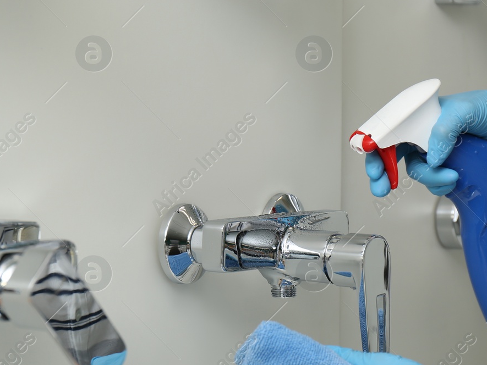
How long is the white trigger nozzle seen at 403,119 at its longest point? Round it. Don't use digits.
eight centimetres
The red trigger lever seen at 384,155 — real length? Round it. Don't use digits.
five centimetres
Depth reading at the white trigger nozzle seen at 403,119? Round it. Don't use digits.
ninety-four centimetres
